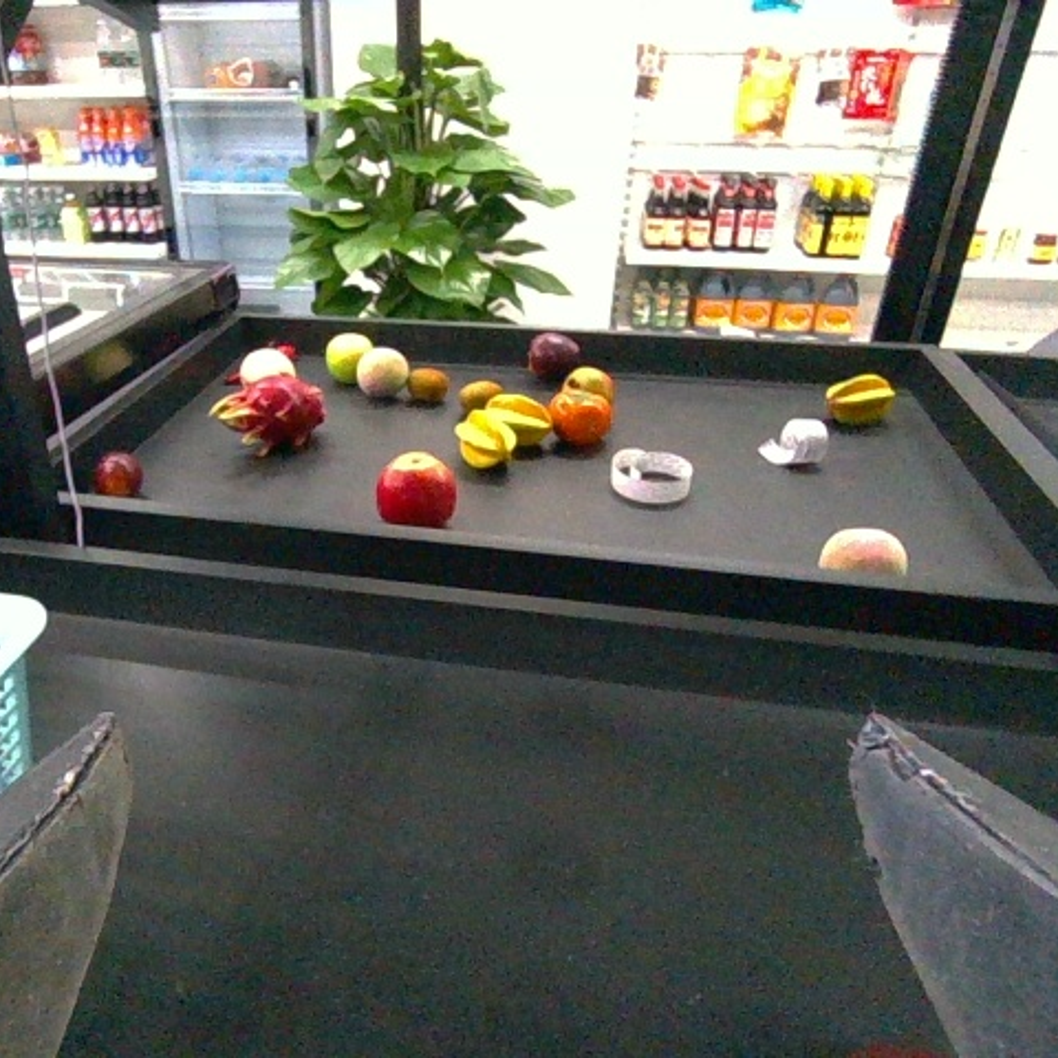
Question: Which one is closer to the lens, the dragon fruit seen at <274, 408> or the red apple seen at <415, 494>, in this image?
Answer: red apple

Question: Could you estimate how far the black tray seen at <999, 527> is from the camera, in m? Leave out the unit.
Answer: 1.001

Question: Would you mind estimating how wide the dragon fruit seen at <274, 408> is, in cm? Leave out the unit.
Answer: 11.2

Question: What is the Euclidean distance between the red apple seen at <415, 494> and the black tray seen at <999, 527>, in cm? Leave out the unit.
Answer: 67.3

